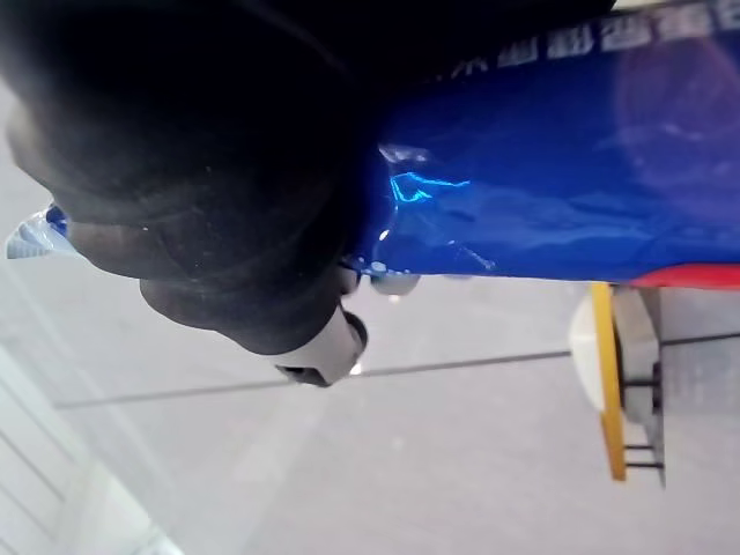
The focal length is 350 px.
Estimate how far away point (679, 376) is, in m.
0.451
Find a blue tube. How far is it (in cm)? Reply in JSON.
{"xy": [554, 185], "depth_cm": 6.3}
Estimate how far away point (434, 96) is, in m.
0.067
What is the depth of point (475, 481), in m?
0.688
